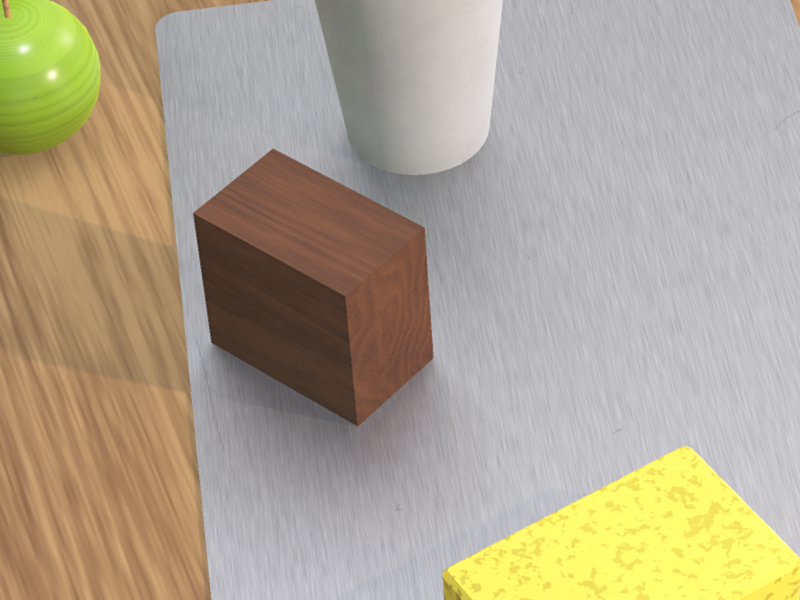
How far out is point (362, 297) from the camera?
105.5cm

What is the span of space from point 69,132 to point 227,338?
0.427ft

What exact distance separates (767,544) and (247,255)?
21.6 centimetres

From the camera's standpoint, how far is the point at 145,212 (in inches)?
46.59

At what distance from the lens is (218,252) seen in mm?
1085

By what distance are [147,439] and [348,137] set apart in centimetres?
17.3

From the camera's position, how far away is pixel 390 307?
3.523 ft

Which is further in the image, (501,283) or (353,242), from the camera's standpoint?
(501,283)

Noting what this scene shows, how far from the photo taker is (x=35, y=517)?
3.512 ft

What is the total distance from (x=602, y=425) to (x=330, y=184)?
13.1 centimetres

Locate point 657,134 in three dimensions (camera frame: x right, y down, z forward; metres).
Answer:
(0.103, -0.066, 1.198)

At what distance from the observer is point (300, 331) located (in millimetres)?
1080

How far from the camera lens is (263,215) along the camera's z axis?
1078mm

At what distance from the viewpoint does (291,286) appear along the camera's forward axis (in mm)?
1066

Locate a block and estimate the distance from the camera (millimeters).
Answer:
(315, 285), 1055 millimeters

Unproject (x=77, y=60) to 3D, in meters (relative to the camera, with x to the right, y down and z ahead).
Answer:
(-0.127, -0.094, 1.182)

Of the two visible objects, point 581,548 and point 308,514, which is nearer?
point 581,548

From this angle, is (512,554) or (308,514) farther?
(308,514)
